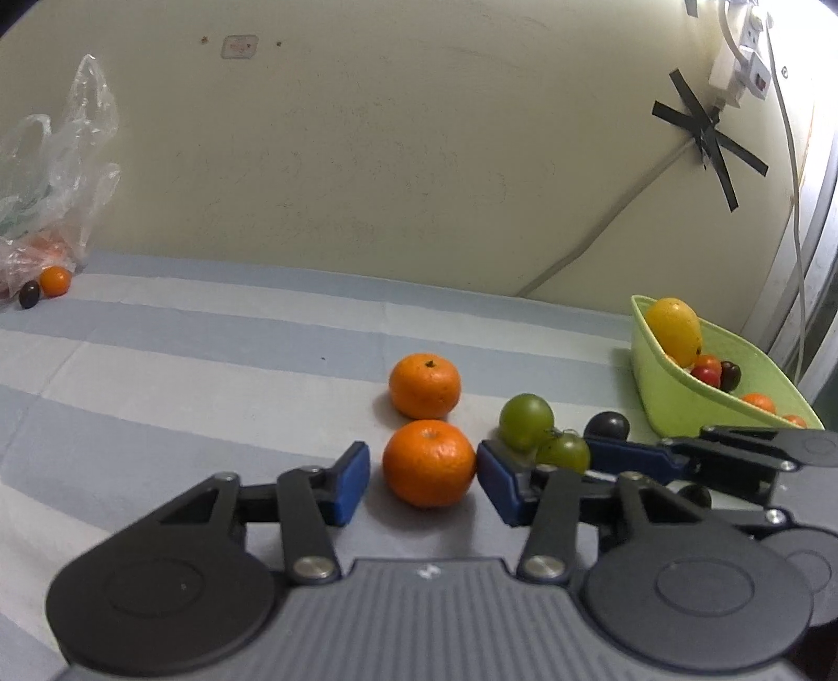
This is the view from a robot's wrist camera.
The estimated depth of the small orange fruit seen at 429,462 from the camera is 6in.
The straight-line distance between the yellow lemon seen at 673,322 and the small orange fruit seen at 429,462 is 10in.
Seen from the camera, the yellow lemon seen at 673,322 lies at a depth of 11in.
